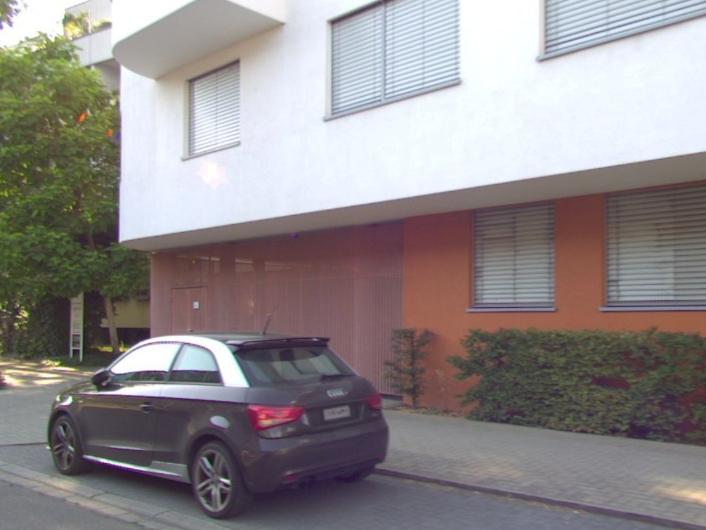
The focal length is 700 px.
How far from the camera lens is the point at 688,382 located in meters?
8.22

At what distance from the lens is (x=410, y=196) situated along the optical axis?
9849mm

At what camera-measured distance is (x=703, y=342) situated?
7.86m

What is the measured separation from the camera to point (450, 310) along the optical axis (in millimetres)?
11098

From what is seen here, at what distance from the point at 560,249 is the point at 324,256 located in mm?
5061

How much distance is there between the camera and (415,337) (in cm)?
1135

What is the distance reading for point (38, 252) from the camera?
19141 millimetres

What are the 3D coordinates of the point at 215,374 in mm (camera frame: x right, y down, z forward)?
(-1080, 847, 5684)

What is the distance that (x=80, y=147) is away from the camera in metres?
19.7

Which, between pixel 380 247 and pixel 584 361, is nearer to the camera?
pixel 584 361

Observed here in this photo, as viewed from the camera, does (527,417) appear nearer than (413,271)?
Yes

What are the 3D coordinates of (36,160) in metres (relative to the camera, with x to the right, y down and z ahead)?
(-8.44, -2.70, 19.98)

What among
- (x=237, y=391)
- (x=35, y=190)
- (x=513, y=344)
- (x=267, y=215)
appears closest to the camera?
(x=237, y=391)

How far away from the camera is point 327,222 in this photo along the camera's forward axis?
493 inches

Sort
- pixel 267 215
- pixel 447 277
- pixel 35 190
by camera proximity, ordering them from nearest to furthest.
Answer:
pixel 447 277 < pixel 267 215 < pixel 35 190

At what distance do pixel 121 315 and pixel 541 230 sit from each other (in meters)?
23.3

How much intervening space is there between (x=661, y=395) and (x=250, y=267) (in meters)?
9.35

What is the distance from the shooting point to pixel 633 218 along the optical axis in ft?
29.9

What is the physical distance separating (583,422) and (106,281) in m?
15.3

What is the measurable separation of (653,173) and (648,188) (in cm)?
84

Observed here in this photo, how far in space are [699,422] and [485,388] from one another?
10.8ft

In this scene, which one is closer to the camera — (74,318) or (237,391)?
(237,391)

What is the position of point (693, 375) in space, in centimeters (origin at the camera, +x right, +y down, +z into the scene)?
(414, 130, 812)
